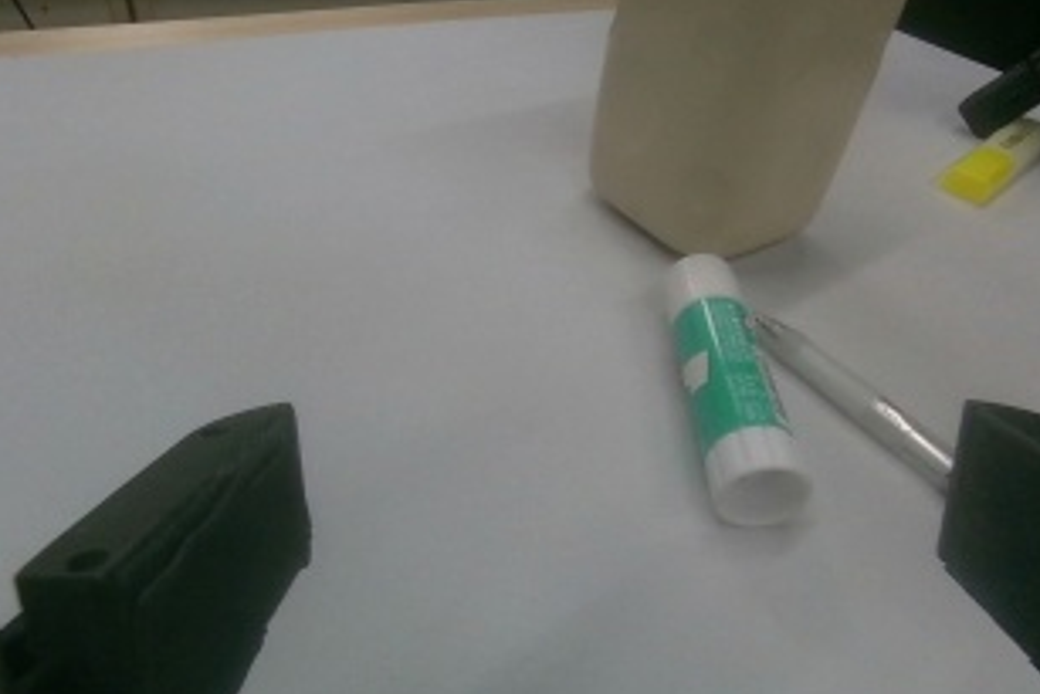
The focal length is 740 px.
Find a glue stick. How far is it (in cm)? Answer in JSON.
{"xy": [760, 485], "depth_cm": 18.6}
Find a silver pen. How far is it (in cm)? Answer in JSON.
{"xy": [838, 384], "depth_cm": 23.6}
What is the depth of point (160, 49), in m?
0.372
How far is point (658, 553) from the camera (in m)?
0.189
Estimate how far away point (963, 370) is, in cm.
26.5
